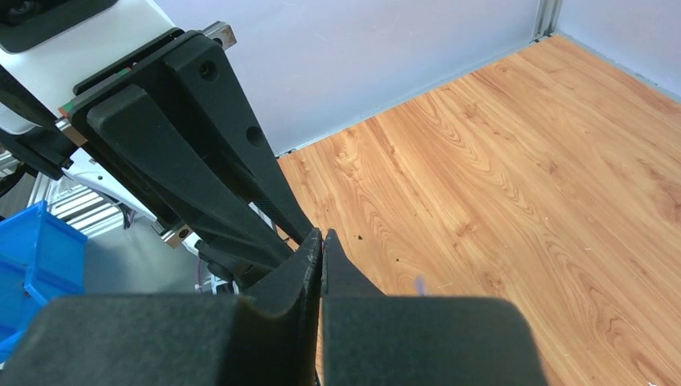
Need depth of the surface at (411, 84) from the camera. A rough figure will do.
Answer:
Maybe 79cm.
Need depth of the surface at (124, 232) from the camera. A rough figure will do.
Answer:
Maybe 72cm.
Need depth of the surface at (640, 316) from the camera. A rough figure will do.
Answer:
Maybe 41cm.
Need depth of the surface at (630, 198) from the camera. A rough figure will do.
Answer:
Maybe 50cm.
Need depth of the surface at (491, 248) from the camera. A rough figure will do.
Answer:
Maybe 51cm.
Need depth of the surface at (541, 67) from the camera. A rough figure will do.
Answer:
Maybe 70cm.
